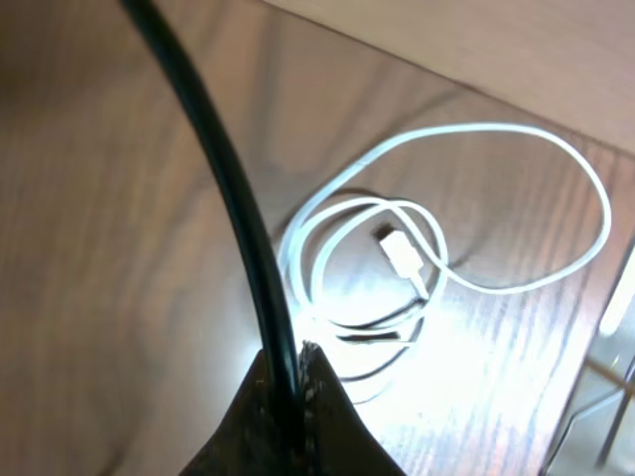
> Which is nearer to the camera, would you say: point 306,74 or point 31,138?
point 31,138
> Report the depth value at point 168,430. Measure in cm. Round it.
22 centimetres
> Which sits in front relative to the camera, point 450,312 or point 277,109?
point 277,109
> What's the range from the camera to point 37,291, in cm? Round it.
19 centimetres
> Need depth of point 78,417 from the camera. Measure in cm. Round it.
20 centimetres
